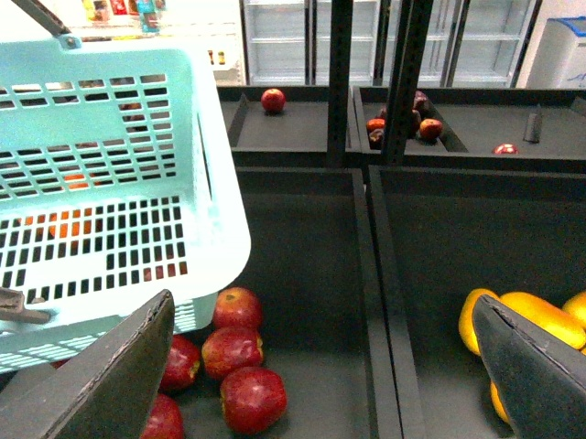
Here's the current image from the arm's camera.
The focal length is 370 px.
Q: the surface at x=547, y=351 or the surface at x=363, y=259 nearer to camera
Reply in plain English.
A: Looking at the surface at x=547, y=351 and the surface at x=363, y=259, the camera sits closer to the surface at x=547, y=351.
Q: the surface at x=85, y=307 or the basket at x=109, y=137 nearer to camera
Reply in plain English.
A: Looking at the surface at x=85, y=307 and the basket at x=109, y=137, the camera sits closer to the surface at x=85, y=307.
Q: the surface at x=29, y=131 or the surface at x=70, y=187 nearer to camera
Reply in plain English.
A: Looking at the surface at x=29, y=131 and the surface at x=70, y=187, the camera sits closer to the surface at x=29, y=131.
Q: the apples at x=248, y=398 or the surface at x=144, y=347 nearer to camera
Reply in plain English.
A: Looking at the apples at x=248, y=398 and the surface at x=144, y=347, the camera sits closer to the surface at x=144, y=347.
